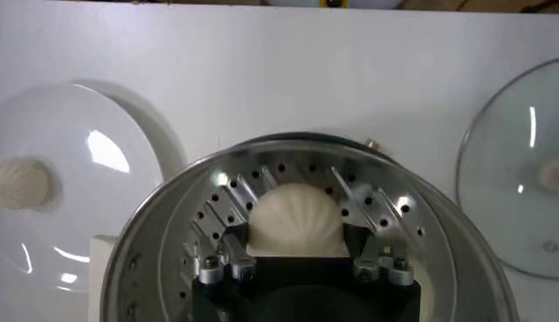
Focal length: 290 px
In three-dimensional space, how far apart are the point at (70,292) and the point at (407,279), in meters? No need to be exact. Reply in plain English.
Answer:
In the real scene, the point at (70,292) and the point at (407,279) are separated by 0.56 meters, point to point.
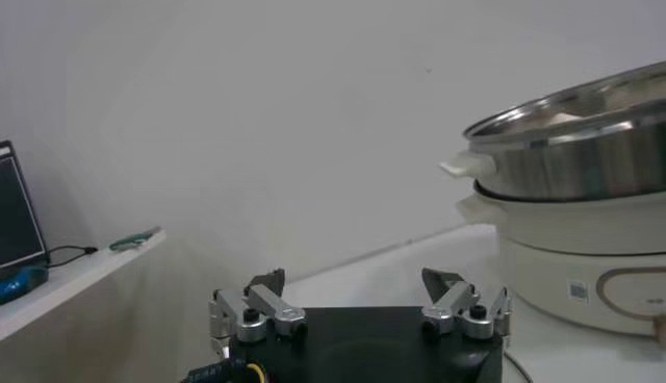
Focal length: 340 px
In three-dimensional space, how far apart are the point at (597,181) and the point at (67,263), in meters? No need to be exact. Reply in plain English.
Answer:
In the real scene, the point at (597,181) and the point at (67,263) are separated by 0.77 meters, point to point.
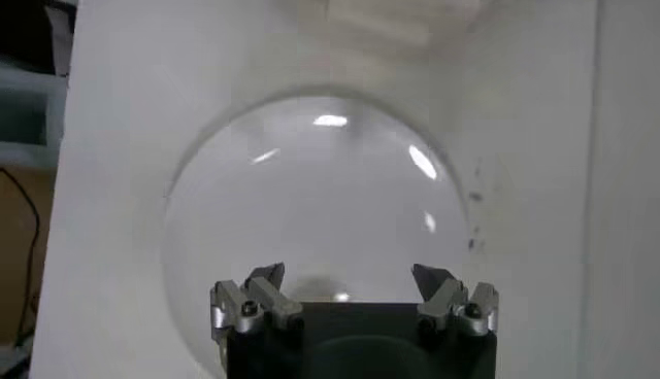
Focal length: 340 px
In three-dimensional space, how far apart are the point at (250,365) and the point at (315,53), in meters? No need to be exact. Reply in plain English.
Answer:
In the real scene, the point at (250,365) and the point at (315,53) are separated by 0.33 meters, point to point.
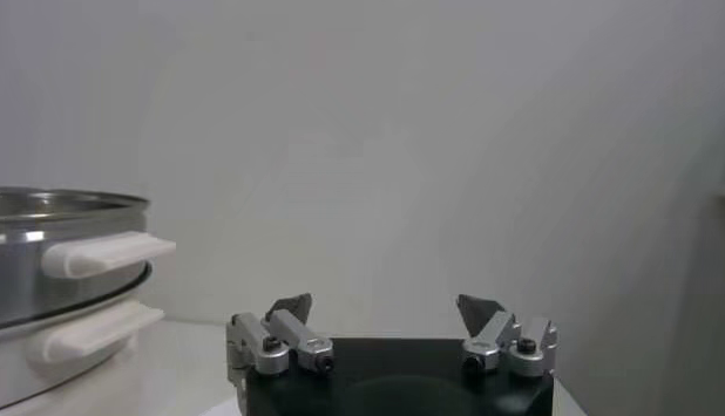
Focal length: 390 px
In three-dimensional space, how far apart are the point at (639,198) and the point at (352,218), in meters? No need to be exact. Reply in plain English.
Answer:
In the real scene, the point at (639,198) and the point at (352,218) are separated by 0.44 meters, point to point.
